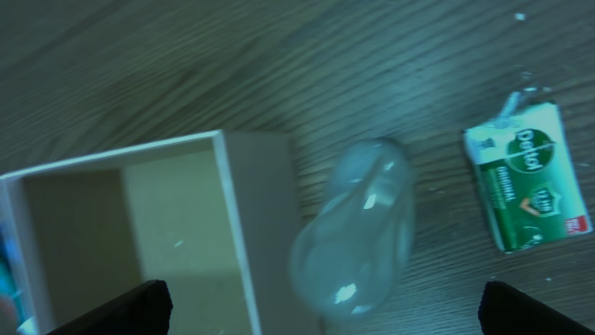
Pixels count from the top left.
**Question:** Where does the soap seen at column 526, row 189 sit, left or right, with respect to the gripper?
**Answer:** right

